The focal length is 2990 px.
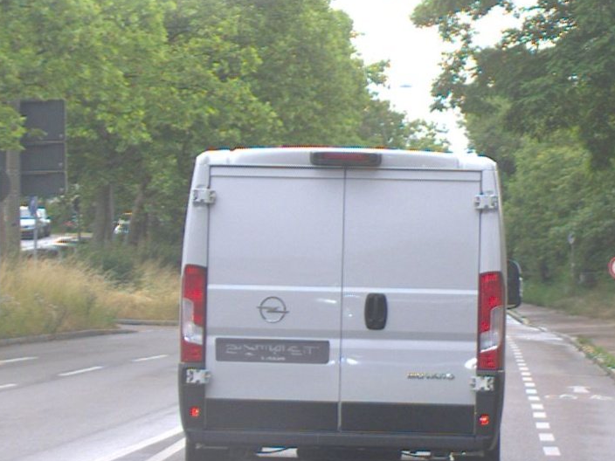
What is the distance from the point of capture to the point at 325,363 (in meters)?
18.0

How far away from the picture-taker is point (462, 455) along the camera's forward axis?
709 inches

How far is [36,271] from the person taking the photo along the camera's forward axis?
59735 millimetres

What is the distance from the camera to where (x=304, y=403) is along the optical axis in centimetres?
1794

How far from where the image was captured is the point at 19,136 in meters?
51.3

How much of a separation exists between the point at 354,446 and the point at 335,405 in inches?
11.3

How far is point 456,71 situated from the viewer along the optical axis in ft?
203

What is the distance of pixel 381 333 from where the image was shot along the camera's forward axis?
1791 centimetres

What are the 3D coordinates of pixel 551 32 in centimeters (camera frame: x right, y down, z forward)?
(501, -403, 6179)

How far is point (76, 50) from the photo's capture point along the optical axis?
165 ft

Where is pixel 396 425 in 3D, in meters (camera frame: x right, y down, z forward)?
(0.53, 1.16, 17.91)

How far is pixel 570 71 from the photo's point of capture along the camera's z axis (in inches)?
2380

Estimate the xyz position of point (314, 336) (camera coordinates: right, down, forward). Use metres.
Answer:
(0.05, 0.63, 17.95)
